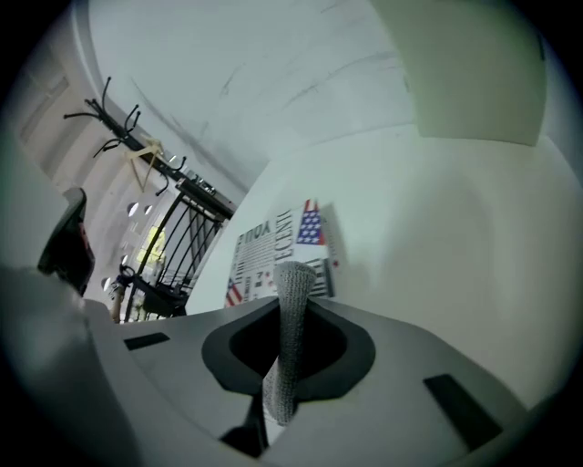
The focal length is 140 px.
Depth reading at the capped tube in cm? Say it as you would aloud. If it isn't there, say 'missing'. missing
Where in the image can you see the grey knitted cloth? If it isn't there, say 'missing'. (291, 315)
